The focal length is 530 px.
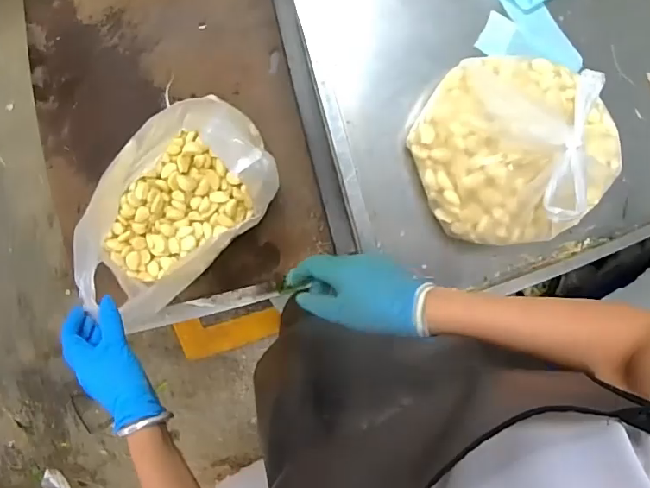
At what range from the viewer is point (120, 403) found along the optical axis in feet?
1.514

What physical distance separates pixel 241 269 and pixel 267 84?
0.308 meters

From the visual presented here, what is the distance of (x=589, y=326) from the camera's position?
1.393ft

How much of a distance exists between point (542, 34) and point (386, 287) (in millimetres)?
438

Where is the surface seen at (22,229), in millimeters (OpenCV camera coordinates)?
(-891, -17, 1382)

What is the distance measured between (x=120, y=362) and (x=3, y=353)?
1235mm

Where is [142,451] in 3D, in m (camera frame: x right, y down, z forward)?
(-0.169, 0.194, 0.445)

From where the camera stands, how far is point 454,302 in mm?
470

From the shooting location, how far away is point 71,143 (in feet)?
2.724

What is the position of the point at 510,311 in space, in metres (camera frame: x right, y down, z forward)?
(0.164, 0.063, 0.452)

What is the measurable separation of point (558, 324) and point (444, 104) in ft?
0.957

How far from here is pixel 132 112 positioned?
0.841 m

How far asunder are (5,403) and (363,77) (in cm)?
151.0

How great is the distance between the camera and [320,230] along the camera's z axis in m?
0.877

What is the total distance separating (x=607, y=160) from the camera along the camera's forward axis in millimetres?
596

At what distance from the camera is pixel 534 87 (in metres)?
0.597

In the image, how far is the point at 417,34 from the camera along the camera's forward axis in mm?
648
